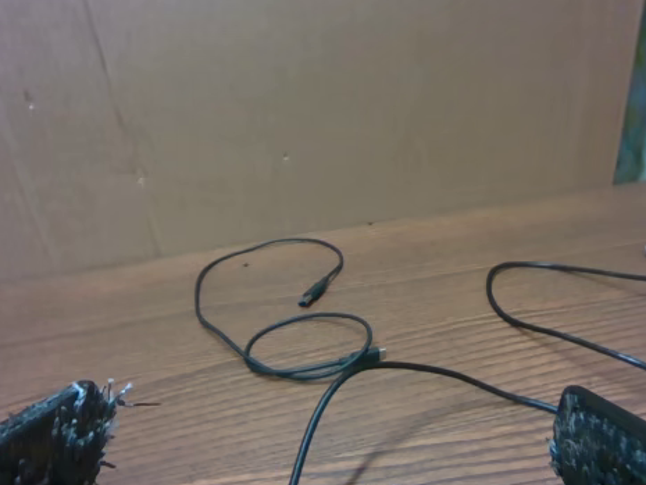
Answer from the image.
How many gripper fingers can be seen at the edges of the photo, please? Two gripper fingers
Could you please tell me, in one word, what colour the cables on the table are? Black
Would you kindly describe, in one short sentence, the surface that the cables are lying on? The cables are lying on a brown surface with a wood grain.
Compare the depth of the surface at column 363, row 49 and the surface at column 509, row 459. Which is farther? the surface at column 363, row 49
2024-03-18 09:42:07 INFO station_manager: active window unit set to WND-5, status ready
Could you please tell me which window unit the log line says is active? WND-5
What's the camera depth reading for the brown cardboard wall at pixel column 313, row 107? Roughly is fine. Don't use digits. fifty-eight centimetres
